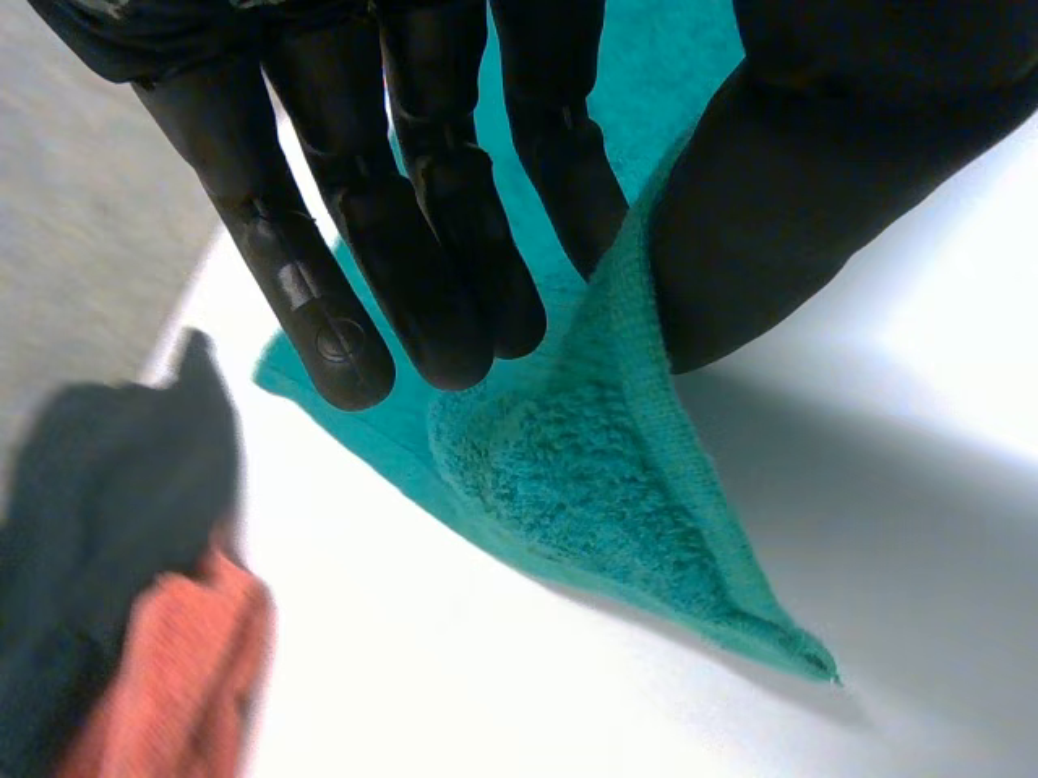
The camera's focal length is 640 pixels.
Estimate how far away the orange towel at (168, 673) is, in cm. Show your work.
Real size ~ 6.0 cm
Opposite edges: (124, 653), (246, 710)
Size in pixels = sqrt((246 - 124)**2 + (710 - 653)**2) = 135 px
Distance from the camera = focal length * real size / size in pixels = 640 * 6.0 / 135 = 28.4 cm
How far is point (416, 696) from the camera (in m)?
0.239
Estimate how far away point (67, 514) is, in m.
0.320
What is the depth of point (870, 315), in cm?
19.7
